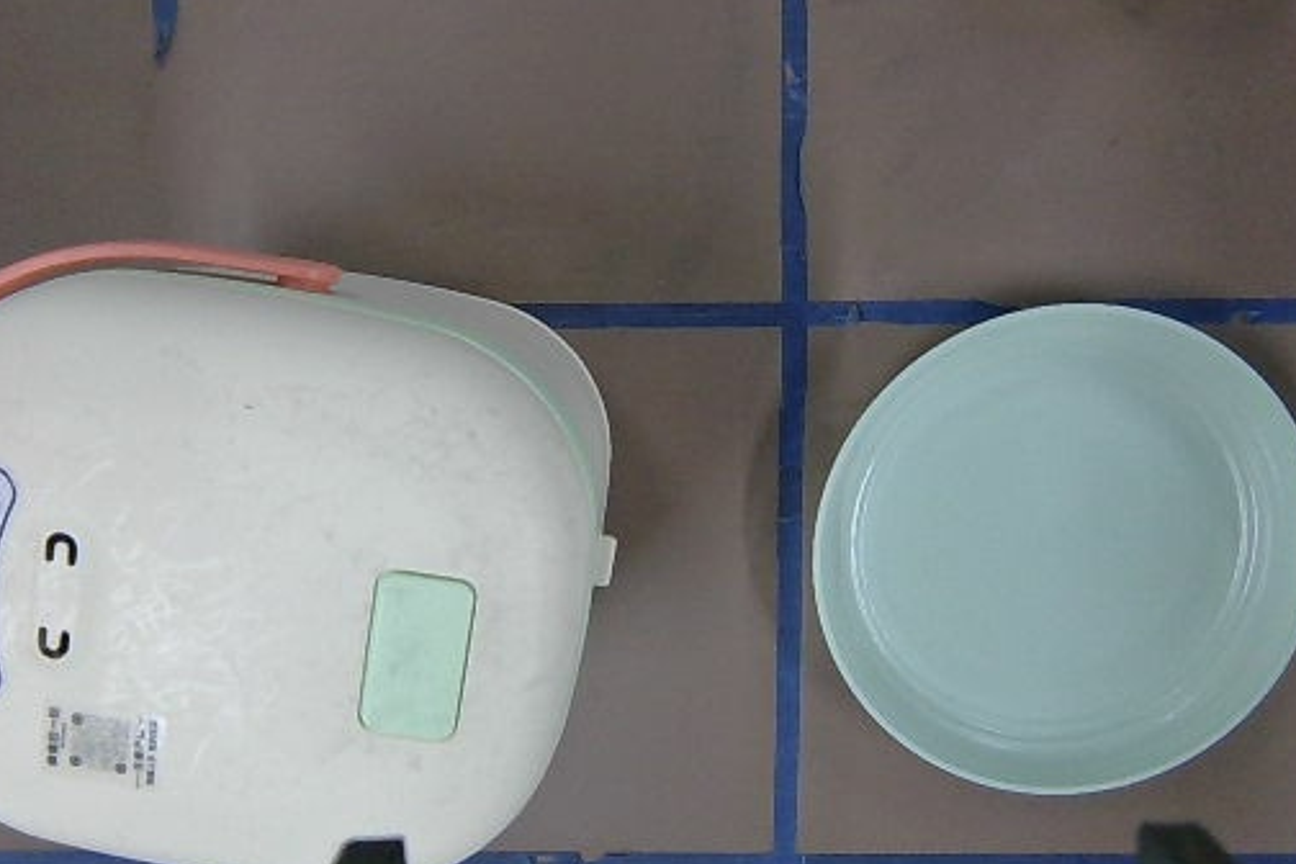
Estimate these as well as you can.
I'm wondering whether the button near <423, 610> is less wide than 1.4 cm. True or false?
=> false
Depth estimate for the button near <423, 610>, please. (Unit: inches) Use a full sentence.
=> Seen from the camera, the button near <423, 610> lies at a depth of 12.1 in.
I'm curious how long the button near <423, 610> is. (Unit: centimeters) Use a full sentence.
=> The true length of the button near <423, 610>, not its pixel size, is 4.4 cm.
